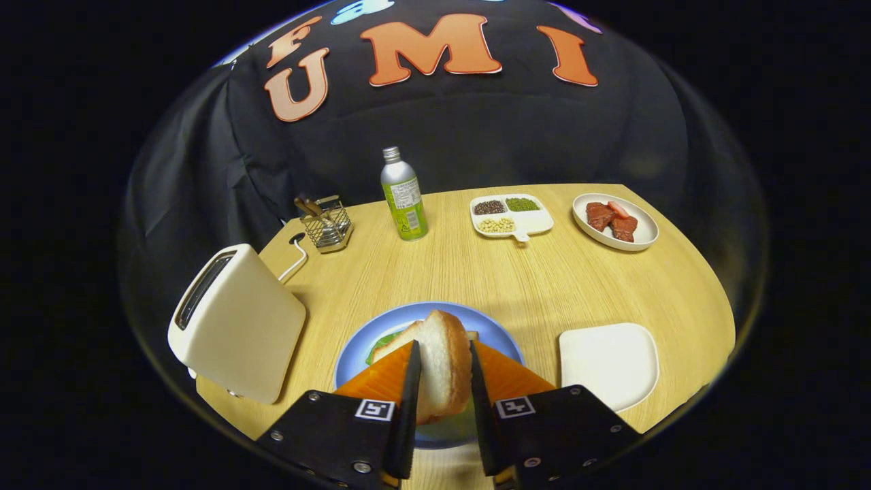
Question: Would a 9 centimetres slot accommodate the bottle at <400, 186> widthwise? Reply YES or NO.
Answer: YES.

